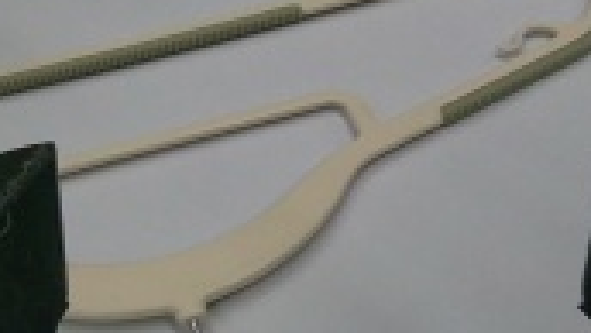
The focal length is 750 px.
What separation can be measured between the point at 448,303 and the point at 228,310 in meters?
0.062

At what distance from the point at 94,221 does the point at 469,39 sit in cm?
15.6

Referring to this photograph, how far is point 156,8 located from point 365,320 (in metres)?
0.164

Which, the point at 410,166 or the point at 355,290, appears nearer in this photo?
the point at 355,290

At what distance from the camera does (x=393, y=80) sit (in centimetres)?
27.5

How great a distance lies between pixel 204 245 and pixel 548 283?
0.329 ft

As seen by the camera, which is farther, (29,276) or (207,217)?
(207,217)

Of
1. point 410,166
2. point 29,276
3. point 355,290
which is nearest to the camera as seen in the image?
point 29,276

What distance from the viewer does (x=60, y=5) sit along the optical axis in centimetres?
31.0

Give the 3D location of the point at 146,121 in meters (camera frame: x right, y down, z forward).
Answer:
(-0.053, -0.016, 0.264)

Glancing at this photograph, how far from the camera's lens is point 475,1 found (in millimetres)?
304

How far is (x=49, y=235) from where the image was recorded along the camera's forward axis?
0.093 metres

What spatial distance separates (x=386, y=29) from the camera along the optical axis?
294mm

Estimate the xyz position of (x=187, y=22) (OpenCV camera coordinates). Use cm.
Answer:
(-4.4, -5.9, 30.0)

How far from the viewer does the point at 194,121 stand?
26.2 centimetres

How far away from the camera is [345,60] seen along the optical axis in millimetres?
283

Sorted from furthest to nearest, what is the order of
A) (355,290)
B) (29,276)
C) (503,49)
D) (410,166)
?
(503,49), (410,166), (355,290), (29,276)

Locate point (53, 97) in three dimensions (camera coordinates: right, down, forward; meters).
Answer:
(-0.090, -0.026, 0.273)

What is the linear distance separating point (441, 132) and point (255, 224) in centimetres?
7.4

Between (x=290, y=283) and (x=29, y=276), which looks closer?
(x=29, y=276)

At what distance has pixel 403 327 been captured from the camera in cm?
21.0

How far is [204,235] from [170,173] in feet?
0.095

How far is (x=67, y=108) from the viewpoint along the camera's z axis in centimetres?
27.0
